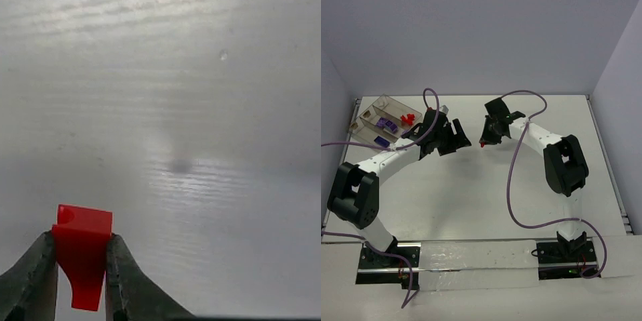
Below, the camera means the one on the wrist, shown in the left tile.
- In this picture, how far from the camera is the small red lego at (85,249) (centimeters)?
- Roughly 14.0 centimeters.
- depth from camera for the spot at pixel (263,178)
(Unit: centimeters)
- Depth: 19.0 centimeters.
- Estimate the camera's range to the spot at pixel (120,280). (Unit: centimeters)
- Estimated at 9.7 centimeters.
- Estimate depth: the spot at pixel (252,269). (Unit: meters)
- Maybe 0.205 meters.
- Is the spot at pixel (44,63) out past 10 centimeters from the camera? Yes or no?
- yes
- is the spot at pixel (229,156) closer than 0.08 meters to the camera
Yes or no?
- no
